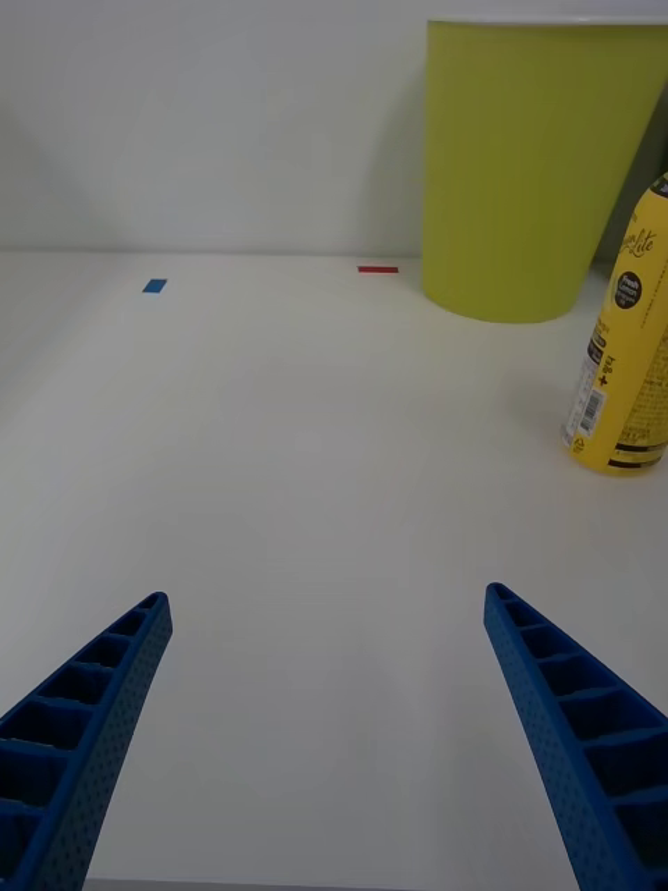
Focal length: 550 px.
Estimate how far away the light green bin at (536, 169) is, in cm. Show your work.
Real span ≈ 23.0 cm
Opposite edges: (542, 320), (546, 25)
Apparent span = √((546 - 542)² + (320 - 25)²) = 295 px
Distance from the camera = focal length · real span / apparent span = 550 · 23.0 / 295 = 42.9 cm
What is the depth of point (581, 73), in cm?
37.4
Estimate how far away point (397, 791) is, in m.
0.207
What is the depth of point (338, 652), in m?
0.252
